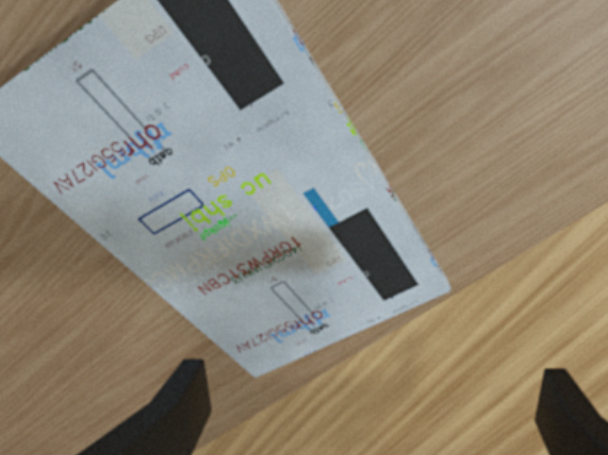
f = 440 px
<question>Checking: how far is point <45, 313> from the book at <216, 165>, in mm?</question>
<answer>approximately 135 mm</answer>
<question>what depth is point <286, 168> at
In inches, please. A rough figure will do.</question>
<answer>approximately 7 in</answer>
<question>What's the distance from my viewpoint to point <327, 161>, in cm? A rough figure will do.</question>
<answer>approximately 18 cm</answer>
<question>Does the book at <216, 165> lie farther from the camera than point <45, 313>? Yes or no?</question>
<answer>no</answer>
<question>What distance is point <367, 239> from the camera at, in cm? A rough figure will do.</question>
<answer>approximately 20 cm</answer>
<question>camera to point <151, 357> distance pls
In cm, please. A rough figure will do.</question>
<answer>approximately 27 cm</answer>
